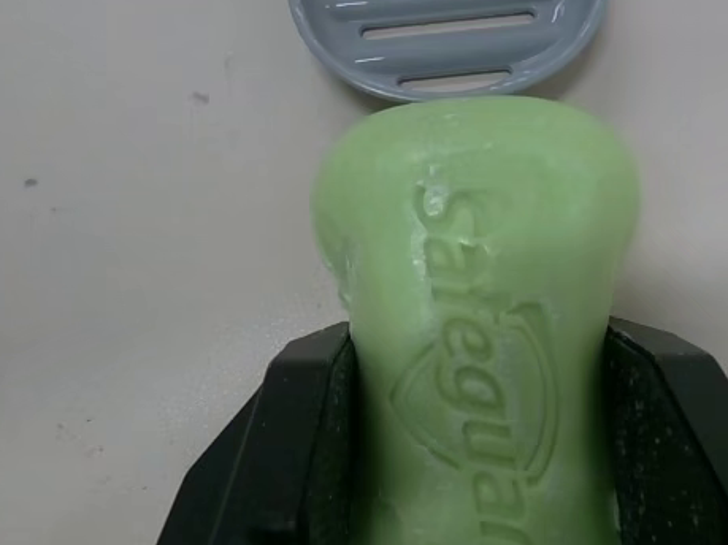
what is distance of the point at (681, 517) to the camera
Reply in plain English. From the lens, the point at (681, 517) is about 6.2 centimetres away.
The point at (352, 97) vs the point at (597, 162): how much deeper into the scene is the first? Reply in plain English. In this image, the point at (352, 97) is behind the point at (597, 162) by roughly 2.2 centimetres.
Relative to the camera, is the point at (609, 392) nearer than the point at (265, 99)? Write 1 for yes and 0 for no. 1
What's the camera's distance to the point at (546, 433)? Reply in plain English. The z-distance from the camera to the point at (546, 433) is 7.7 centimetres.
